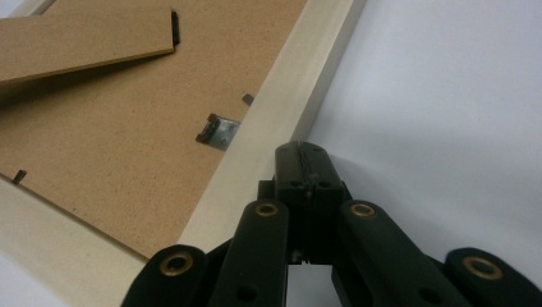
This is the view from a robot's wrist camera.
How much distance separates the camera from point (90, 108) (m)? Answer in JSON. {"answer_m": 0.183}
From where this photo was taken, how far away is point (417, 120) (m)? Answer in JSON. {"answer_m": 0.125}
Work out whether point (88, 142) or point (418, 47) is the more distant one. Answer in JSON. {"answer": "point (88, 142)"}
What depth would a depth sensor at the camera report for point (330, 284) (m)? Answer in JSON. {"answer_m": 0.102}
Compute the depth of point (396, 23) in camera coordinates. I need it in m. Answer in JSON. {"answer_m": 0.153}
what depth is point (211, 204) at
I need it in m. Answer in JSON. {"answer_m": 0.108}
